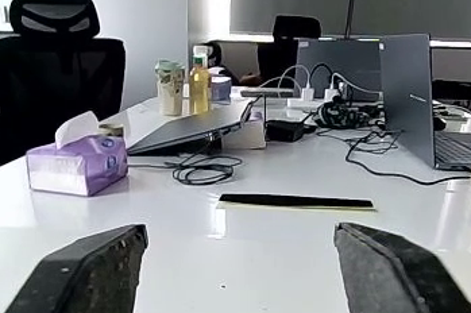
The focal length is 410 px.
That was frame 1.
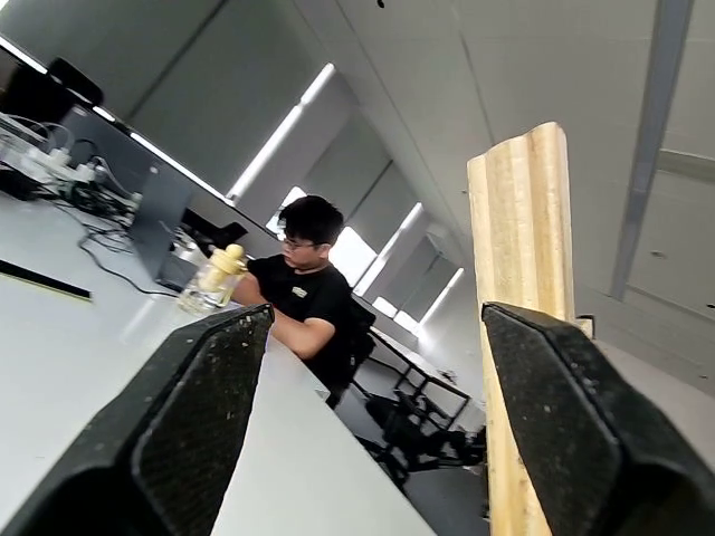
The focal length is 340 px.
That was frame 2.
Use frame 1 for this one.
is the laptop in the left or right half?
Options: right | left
right
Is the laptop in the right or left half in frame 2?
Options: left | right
left
